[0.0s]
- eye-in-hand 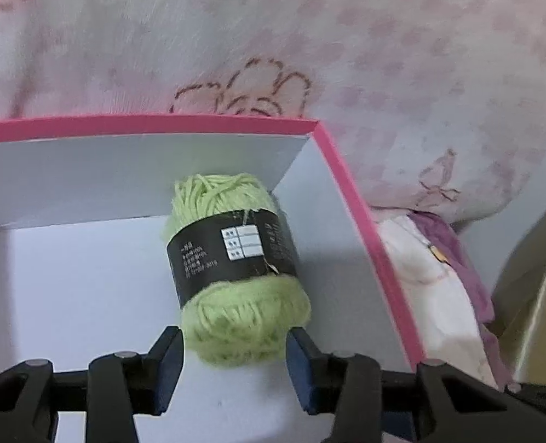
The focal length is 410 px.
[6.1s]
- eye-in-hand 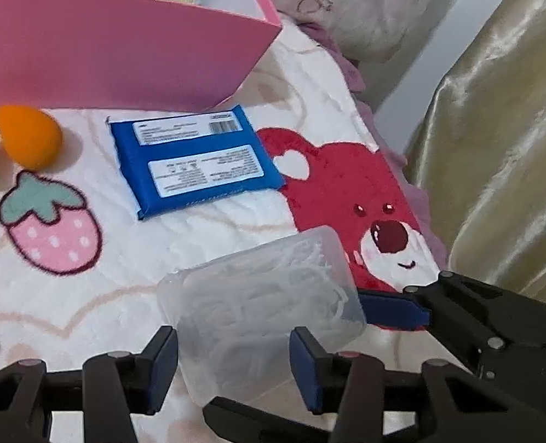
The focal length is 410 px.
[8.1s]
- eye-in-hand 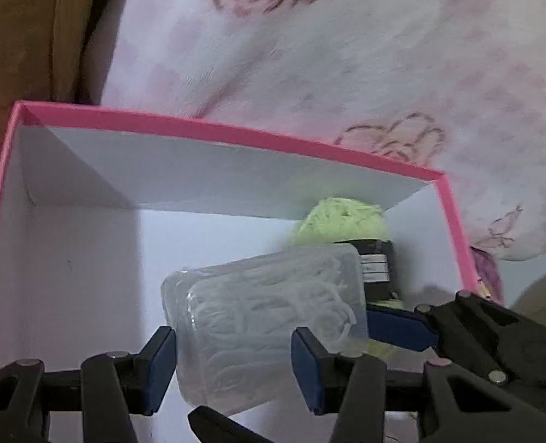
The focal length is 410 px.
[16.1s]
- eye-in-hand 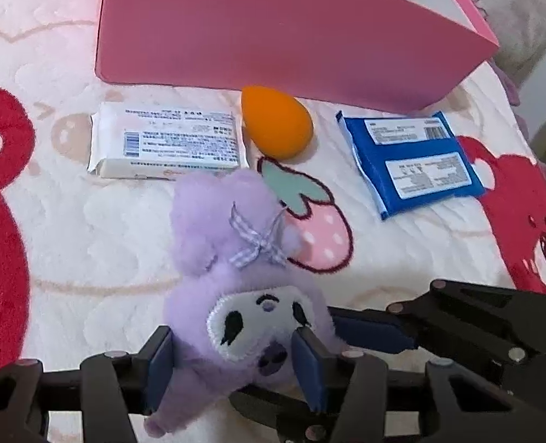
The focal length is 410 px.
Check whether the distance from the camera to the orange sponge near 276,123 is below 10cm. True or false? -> False
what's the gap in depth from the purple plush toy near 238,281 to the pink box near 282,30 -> The pink box near 282,30 is 6.9cm farther back.
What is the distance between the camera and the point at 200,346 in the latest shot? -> 14.5cm, roughly.
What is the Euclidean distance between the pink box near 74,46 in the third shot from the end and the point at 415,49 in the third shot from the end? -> My estimate is 84.1cm.
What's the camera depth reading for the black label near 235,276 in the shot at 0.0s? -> The depth is 22.0cm.
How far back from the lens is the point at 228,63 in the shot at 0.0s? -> Somewhere near 21.6cm.
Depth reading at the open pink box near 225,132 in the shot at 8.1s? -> Roughly 20.7cm.
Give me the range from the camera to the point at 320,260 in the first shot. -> 26.8cm or so.
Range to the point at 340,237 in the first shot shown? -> Around 24.9cm.
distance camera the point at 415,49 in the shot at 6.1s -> I'd say 86.1cm.
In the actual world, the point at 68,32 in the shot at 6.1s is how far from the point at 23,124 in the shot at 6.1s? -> Roughly 6.5cm.
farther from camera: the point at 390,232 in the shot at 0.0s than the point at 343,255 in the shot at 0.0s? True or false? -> True
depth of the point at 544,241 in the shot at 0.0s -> Its depth is about 67.0cm.
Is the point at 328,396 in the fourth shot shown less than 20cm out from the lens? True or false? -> True
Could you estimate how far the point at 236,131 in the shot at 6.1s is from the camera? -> 32.8cm or so.
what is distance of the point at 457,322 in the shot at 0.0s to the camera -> About 34.7cm.
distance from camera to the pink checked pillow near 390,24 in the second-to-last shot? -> I'd say 18.5cm.
